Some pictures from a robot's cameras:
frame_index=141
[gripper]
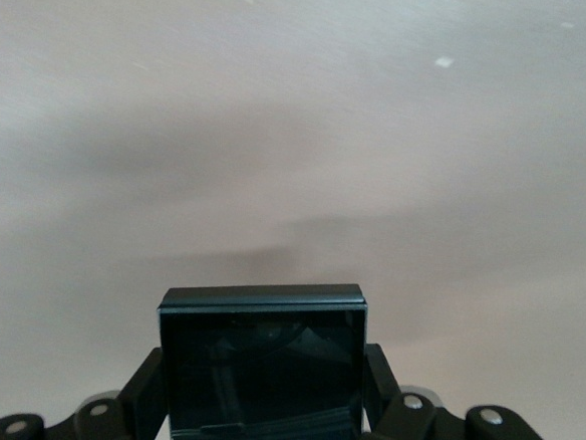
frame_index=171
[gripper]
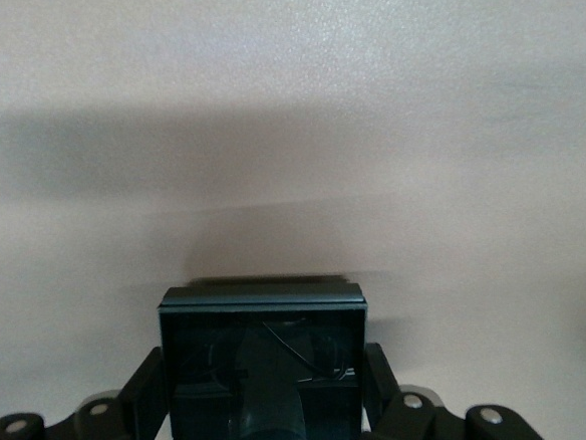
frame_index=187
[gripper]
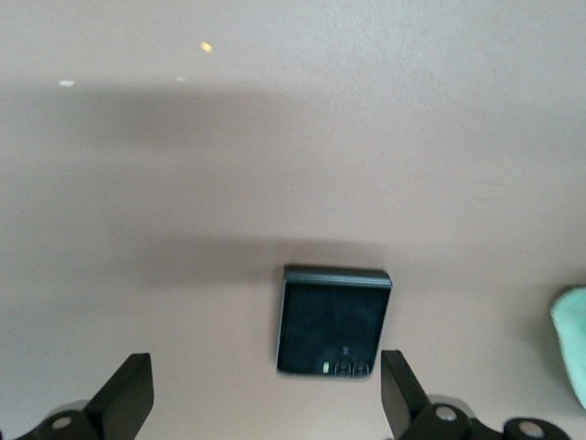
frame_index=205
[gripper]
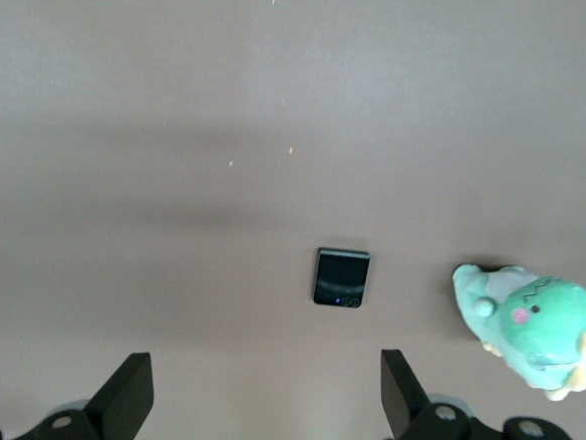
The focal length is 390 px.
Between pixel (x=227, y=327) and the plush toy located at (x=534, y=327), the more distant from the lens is pixel (x=227, y=327).
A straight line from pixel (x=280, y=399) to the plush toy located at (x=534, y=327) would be 39.2 centimeters long.
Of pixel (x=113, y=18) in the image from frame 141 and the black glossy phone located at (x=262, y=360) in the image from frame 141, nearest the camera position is the black glossy phone located at (x=262, y=360) in the image from frame 141.
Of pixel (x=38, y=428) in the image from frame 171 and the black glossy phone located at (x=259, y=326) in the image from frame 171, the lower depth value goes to pixel (x=38, y=428) in the image from frame 171.
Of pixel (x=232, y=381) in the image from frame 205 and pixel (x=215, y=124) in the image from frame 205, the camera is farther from pixel (x=232, y=381) in the image from frame 205.
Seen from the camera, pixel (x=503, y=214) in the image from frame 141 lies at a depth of 21.7 centimeters.
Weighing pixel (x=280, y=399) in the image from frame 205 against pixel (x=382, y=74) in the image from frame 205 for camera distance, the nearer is pixel (x=382, y=74) in the image from frame 205.
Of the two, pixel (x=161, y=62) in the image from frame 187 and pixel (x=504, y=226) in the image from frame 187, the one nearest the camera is pixel (x=161, y=62) in the image from frame 187.
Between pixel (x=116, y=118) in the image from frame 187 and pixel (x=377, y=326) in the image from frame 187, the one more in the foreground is pixel (x=116, y=118) in the image from frame 187.
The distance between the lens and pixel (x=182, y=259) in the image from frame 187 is 25.4 centimeters.
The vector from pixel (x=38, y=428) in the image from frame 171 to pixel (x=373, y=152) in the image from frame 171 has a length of 13.1 centimeters.
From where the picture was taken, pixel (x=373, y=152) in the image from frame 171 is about 13.7 centimeters away.
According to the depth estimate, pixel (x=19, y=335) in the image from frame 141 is 21.8 centimeters from the camera.
